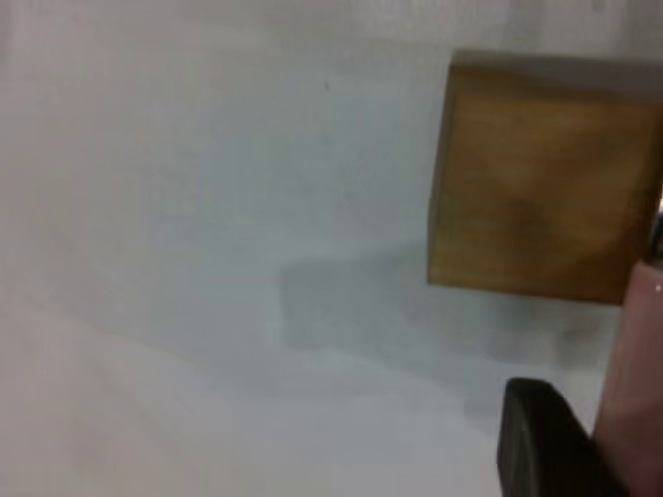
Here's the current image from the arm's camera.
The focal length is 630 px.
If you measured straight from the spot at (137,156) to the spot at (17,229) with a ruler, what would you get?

0.039 m.

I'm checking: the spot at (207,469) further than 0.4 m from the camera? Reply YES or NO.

NO.

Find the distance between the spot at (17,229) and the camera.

0.155 m.

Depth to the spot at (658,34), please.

0.113 m.

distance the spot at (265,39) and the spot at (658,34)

0.073 m.

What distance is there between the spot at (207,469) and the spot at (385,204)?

0.094 m.

